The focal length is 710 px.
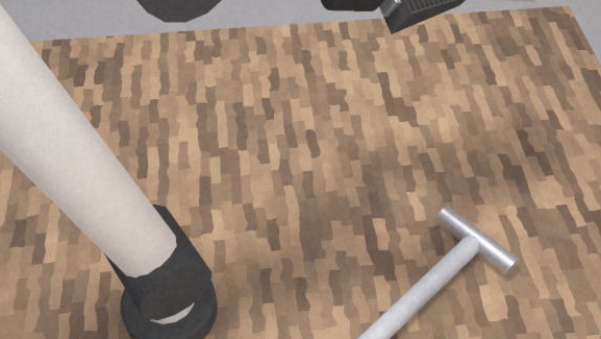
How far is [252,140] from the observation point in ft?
3.28

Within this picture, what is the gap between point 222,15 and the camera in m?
2.46

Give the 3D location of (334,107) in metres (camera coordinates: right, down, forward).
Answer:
(0.051, -0.090, 1.039)

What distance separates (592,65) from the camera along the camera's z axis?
3.609 feet

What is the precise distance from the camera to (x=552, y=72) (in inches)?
42.88

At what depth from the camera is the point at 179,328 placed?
78.4 centimetres

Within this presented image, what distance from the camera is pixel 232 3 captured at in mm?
2498

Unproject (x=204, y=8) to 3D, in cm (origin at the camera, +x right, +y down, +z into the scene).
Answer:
(-7.1, -11.9, 52.9)

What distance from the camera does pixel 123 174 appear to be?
600 mm

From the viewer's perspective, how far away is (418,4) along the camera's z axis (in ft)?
2.03

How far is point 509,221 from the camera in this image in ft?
3.00

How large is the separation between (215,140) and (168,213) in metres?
0.26

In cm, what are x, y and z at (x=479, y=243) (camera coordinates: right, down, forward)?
(22.1, 9.1, 86.7)

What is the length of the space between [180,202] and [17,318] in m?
0.24
